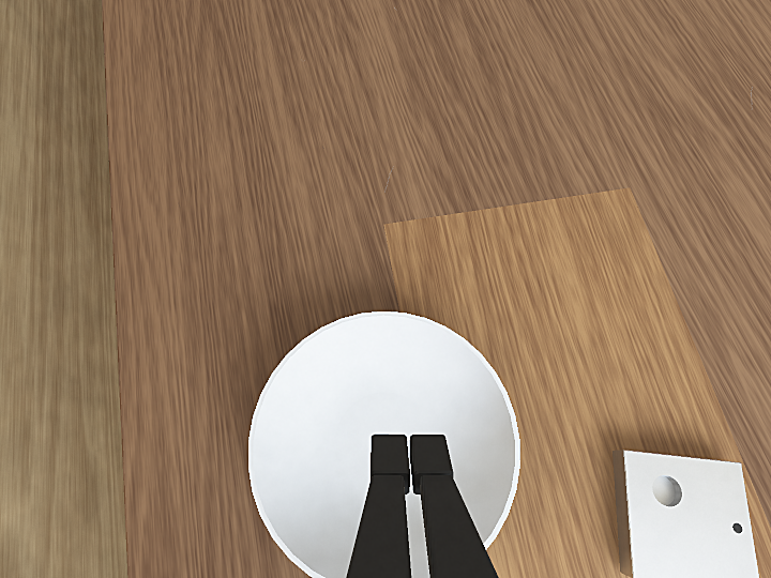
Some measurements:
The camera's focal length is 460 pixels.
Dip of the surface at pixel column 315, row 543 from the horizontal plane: 52 deg
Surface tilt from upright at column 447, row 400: 60 deg
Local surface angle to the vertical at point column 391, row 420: 90 deg
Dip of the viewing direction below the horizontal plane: 69 deg
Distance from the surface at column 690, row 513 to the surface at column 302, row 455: 10 in
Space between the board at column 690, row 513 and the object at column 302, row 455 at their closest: 3 in
